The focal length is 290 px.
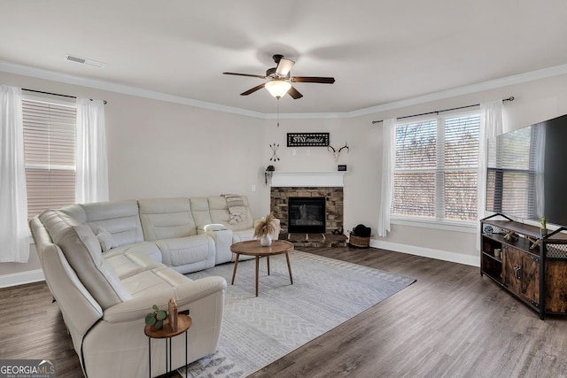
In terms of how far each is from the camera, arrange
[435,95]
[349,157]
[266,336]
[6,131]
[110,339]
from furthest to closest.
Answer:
1. [349,157]
2. [435,95]
3. [6,131]
4. [266,336]
5. [110,339]

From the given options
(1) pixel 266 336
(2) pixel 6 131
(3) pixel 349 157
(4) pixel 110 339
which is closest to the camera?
(4) pixel 110 339

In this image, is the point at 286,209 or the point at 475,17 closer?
the point at 475,17

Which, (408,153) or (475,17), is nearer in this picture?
(475,17)

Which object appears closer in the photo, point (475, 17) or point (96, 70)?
point (475, 17)

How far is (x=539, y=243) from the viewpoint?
2846 millimetres

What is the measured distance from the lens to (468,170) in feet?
14.5

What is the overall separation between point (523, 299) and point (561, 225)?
0.87m

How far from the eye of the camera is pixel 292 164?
20.0ft

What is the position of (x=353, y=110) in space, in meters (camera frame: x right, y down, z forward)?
(1.38, -1.57, 5.73)

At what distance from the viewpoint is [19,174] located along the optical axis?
11.7ft

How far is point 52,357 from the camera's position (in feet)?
6.97

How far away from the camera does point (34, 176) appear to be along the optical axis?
3.76 metres

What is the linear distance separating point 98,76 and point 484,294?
5.58 meters

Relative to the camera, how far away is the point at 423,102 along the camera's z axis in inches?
191

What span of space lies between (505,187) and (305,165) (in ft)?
11.3

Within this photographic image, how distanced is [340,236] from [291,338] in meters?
3.52

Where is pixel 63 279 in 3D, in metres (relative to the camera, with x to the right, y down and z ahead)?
(-1.17, 0.48, 1.52)

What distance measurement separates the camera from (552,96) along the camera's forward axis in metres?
3.61

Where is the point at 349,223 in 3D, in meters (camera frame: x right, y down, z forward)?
(1.36, 0.71, 5.93)

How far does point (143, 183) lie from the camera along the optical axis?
15.3ft

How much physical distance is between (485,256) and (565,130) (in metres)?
1.84

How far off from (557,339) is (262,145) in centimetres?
515
